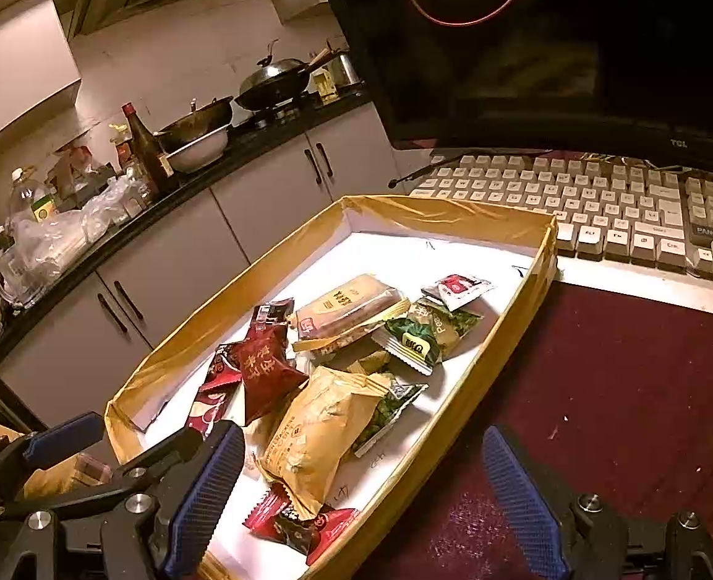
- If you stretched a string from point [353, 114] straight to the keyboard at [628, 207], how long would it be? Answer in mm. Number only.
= 1213
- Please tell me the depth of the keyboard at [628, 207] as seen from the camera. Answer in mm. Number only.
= 267
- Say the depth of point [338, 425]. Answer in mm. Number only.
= 176
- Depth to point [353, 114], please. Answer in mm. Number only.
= 1308
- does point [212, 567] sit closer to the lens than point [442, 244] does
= yes
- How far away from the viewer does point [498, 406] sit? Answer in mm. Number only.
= 203
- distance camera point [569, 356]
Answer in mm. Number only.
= 212
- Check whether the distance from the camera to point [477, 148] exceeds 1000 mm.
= no
